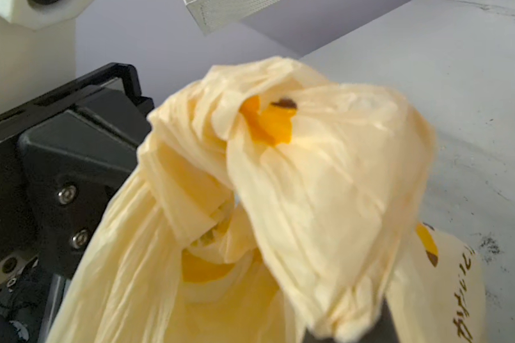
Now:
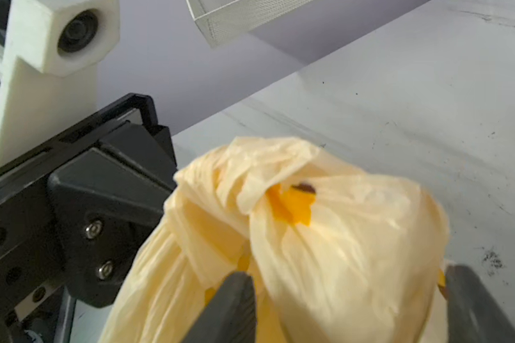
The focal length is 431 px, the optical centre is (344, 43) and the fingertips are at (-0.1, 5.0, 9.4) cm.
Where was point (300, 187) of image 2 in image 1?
[280, 103]
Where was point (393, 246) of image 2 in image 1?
[379, 145]
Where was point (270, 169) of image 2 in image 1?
[248, 85]
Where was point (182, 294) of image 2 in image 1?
[156, 250]
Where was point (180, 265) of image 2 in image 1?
[154, 218]
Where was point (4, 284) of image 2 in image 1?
out of view
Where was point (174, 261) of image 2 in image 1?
[148, 213]
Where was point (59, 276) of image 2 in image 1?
[32, 246]
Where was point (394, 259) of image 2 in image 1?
[380, 158]
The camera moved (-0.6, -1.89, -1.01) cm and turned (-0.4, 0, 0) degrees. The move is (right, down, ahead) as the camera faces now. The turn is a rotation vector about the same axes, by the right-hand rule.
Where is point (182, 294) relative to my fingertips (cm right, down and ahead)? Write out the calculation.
In image 1: (156, 250)
Lens distortion: small, but non-square pixels can throw off triangulation
Depth by eye ≈ 12.5 cm
Right of the camera ≈ -4.7 cm
Down from the camera ≈ 6.8 cm
Offset = (right, down, depth) − fingertips = (-4.7, 6.8, 12.5) − (-0.1, 5.0, 9.4) = (-4.6, 1.8, 3.1) cm
Between the fingers? no
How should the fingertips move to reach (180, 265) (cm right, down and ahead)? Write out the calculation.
In image 1: (154, 218)
Lens distortion: small
With the camera's turn undone = (154, 218) rotated by (0.4, 0, 0) degrees = (155, 215)
Disparity in y = 215 − 265 = -50 px
Pixels from centre = 215 − 43 = 172 px
Depth = (focal length × move down − pixels from centre × move ahead) / disparity = (431 × (-1.89) − 172 × (-1.01)) / (-50) = (-814.59 − (-173.72)) / (-50) = -640.87 / (-50) = 12.8 cm
Right of the camera ≈ -4.9 cm
Down from the camera ≈ 6.2 cm
Offset = (right, down, depth) − fingertips = (-4.9, 6.2, 12.8) − (-0.1, 5.0, 9.4) = (-4.8, 1.2, 3.4) cm
Between the fingers? no
